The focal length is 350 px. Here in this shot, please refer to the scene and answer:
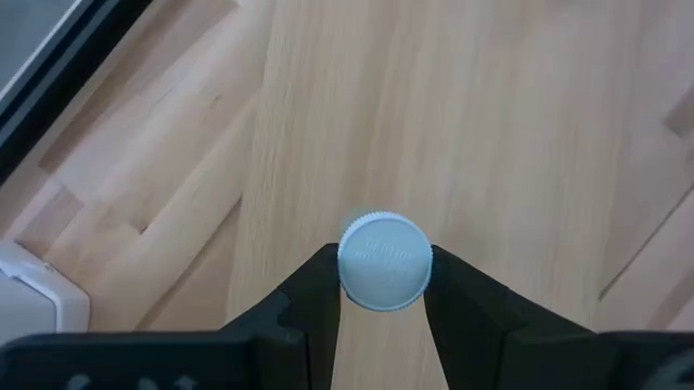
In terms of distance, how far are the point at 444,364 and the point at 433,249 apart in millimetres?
30

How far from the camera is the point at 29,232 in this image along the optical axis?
0.235m

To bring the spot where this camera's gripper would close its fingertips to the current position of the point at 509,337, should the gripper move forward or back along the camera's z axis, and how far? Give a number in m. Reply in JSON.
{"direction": "back", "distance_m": 0.052}

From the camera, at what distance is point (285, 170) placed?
0.189 meters

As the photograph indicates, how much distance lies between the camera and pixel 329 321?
8.2 centimetres

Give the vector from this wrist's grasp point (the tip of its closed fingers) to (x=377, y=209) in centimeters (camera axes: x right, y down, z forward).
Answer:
(0.5, -1.3, 7.8)

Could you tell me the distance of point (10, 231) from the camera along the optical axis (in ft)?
0.771

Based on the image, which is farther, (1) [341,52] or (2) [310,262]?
(1) [341,52]

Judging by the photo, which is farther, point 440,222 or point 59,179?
point 59,179

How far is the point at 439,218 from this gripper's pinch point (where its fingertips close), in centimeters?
8.6

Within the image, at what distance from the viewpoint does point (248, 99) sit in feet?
0.767

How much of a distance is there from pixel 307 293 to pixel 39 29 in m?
0.287

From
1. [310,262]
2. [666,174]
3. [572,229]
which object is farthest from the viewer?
[666,174]

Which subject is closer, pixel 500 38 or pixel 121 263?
pixel 500 38

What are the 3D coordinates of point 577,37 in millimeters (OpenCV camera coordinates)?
(122, -87, 187)

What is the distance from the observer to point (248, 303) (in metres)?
0.187

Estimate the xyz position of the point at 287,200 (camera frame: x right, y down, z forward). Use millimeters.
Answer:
(-33, 2, 188)

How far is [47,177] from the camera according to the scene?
23.5 centimetres

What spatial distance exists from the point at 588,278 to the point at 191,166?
0.246 metres

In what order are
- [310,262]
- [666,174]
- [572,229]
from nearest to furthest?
[310,262]
[572,229]
[666,174]

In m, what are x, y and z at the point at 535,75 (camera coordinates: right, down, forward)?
(0.099, -0.066, 0.187)

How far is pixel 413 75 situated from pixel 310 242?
10.5cm

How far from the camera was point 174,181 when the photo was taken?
0.234 m

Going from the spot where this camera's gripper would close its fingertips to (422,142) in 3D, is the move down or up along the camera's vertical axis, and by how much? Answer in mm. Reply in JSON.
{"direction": "up", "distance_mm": 49}

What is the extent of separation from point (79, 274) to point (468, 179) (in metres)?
0.257

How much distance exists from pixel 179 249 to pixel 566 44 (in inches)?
10.32

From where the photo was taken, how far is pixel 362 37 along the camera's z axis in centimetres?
18.9
